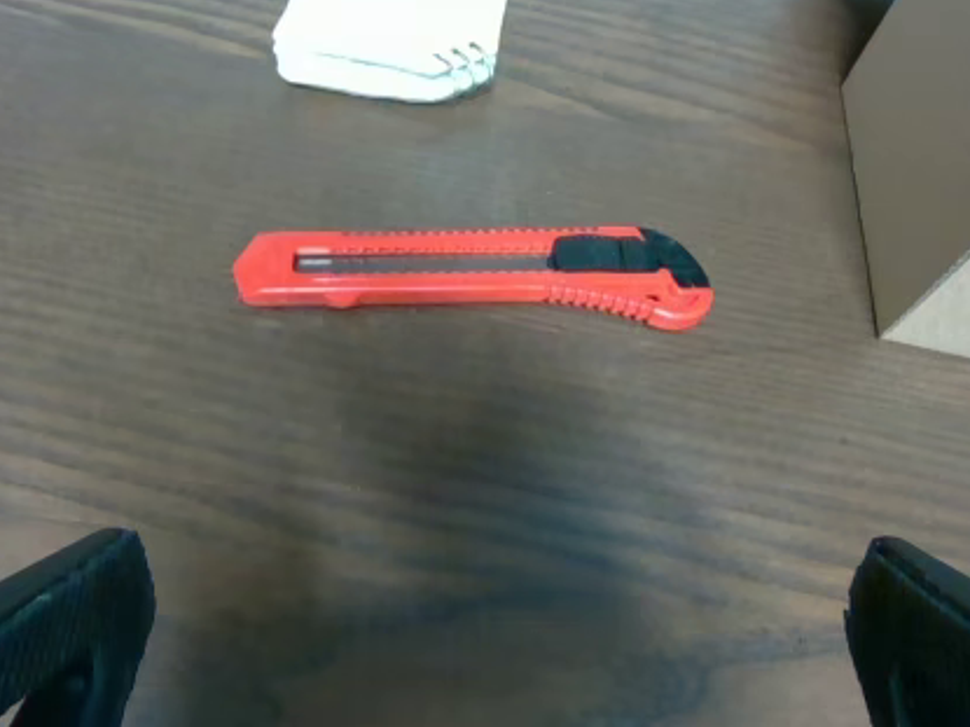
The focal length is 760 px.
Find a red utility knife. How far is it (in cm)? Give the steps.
Pixel: (622, 272)
Opposite edges: (242, 254), (706, 281)
Size in pixels = √((706 - 242)² + (281 - 254)²) = 465 px
Actual size ≈ 14.4 cm
Depth = focal length · actual size / size in pixels = 760 · 14.4 / 465 = 23.5 cm
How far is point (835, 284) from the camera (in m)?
0.27
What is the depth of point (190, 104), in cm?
26.9
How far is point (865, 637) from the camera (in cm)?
9.3
